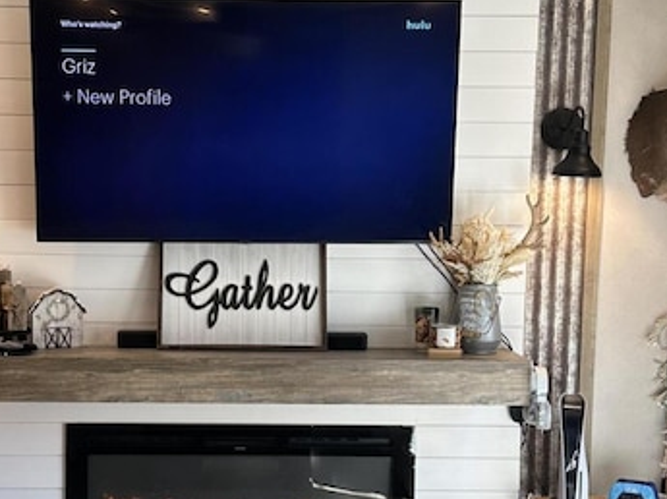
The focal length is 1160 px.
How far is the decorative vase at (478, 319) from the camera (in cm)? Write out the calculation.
Opposite edges: (477, 283), (479, 355)
True size ≈ 25.8 cm
Size in pixels = √((479 − 477)² + (355 − 283)²) = 72 px
Depth = focal length × true size / size in pixels = 1160 × 25.8 / 72 = 415.7 cm
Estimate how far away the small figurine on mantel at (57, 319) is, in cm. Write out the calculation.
Opposite edges: (57, 288), (57, 350)
True size ≈ 22.6 cm
Size in pixels = 350 − 288 = 62 px
Depth = focal length × true size / size in pixels = 1160 × 22.6 / 62 = 422.8 cm
